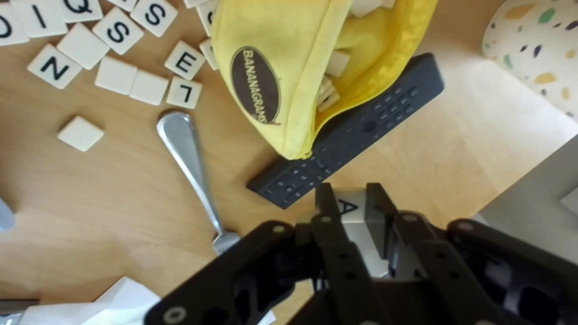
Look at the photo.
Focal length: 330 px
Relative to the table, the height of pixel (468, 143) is zero centimetres.
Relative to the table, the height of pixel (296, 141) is four centimetres.
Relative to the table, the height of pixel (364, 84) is three centimetres.
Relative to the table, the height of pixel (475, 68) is zero centimetres.
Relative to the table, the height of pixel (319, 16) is four centimetres.
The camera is twenty-one centimetres above the table.
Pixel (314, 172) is two centimetres above the table.
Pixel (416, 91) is three centimetres above the table.
